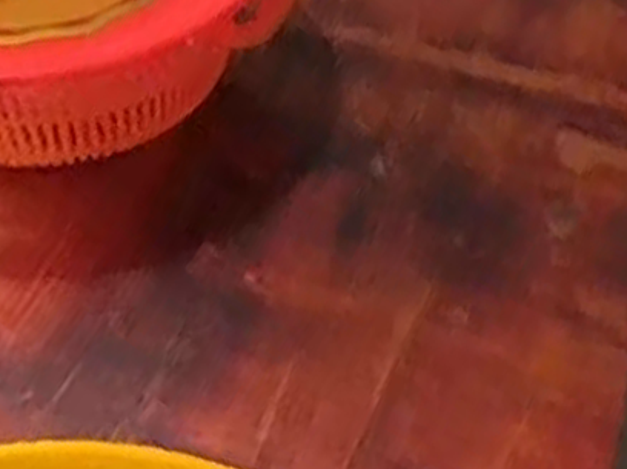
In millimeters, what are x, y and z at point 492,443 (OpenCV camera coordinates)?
(73, 85, 458)

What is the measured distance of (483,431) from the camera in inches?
18.21

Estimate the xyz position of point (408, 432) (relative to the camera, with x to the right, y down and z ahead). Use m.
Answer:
(0.039, 0.081, 0.461)

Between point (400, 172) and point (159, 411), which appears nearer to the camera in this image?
point (159, 411)

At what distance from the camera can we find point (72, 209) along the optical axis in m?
0.54

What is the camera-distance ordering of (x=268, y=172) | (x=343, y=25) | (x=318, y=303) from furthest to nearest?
(x=343, y=25), (x=268, y=172), (x=318, y=303)

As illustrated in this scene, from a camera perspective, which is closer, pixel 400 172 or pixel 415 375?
pixel 415 375

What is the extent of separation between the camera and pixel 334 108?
0.59 meters

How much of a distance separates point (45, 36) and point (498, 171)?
23.0cm

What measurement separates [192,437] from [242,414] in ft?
0.07

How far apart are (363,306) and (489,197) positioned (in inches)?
3.62

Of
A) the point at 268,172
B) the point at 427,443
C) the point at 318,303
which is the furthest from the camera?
the point at 268,172

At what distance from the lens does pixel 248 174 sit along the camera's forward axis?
0.56 meters

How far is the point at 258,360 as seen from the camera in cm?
48.5

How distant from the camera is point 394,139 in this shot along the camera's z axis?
0.57 metres

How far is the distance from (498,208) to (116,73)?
0.20 meters

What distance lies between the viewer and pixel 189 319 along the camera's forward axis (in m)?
0.50

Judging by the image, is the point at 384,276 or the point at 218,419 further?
the point at 384,276

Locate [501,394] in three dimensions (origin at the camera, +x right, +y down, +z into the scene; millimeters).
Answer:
(80, 68, 475)

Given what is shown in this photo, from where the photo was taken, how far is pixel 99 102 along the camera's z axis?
20.31 inches

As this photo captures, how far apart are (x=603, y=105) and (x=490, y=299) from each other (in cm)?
14.8

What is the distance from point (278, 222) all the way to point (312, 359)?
80 millimetres

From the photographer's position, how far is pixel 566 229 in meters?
0.54
